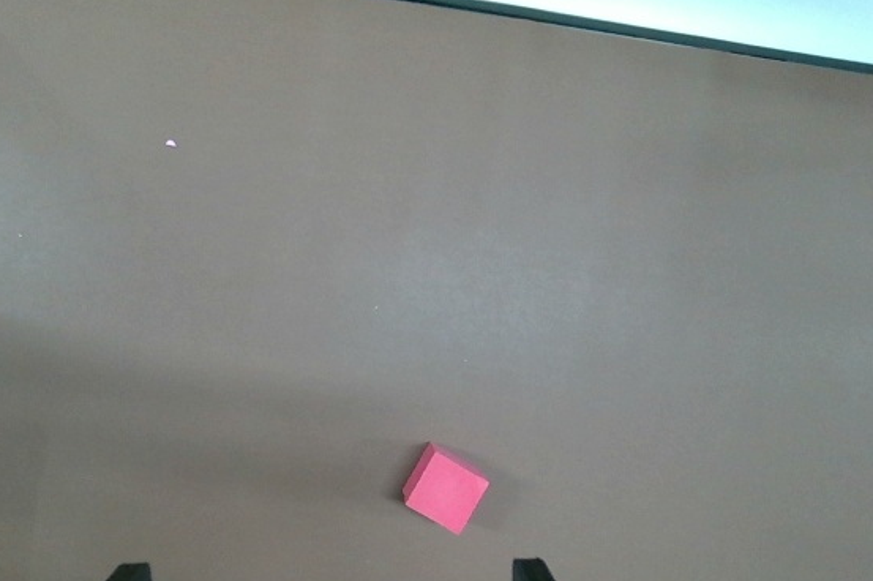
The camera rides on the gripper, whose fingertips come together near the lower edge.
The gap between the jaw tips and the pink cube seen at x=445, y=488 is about 0.43 m.
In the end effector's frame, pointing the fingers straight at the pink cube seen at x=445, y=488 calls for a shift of 0.08 m to the right and 0.12 m down.
